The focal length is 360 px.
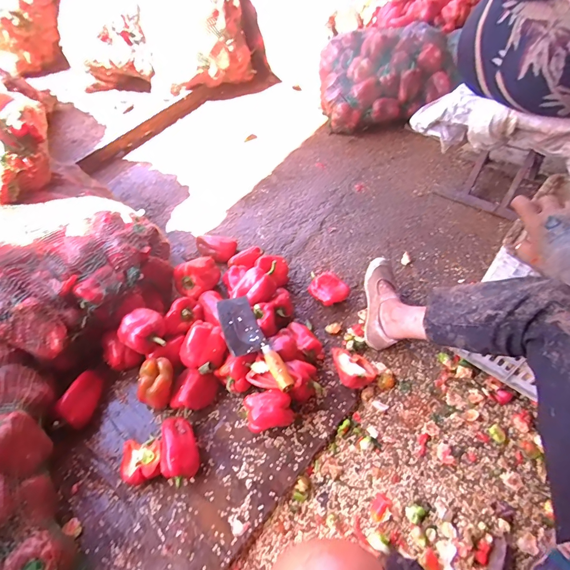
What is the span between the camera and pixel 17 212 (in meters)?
0.879

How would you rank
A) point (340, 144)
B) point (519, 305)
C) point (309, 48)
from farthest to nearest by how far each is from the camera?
1. point (309, 48)
2. point (340, 144)
3. point (519, 305)

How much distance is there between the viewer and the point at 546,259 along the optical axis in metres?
0.453

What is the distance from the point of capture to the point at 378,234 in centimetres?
114.0

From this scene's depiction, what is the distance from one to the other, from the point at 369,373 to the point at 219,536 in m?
0.428

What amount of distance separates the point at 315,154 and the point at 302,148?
7.9 centimetres

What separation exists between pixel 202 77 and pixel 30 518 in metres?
1.665

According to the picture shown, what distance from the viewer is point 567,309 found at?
0.481 m

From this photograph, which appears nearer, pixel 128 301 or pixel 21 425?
pixel 21 425

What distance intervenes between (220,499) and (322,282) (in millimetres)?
541

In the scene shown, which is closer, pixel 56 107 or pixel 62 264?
pixel 62 264

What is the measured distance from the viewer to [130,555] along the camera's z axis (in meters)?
0.628

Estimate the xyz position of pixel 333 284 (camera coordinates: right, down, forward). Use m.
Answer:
(0.128, -0.001, 0.946)

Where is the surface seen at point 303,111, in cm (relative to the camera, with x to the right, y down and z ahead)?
(8.2, -77.8, 160.8)

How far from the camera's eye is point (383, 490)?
681 mm

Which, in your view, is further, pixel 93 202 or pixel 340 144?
pixel 340 144

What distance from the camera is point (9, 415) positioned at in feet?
2.104

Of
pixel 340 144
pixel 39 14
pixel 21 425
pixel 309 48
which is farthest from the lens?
pixel 39 14

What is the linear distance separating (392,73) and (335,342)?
1.056 m

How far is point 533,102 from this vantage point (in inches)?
34.55

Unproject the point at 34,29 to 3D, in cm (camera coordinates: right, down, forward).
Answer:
(-132.5, -135.2, 190.1)

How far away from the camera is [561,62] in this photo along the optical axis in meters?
0.786

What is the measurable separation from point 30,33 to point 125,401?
7.147 feet
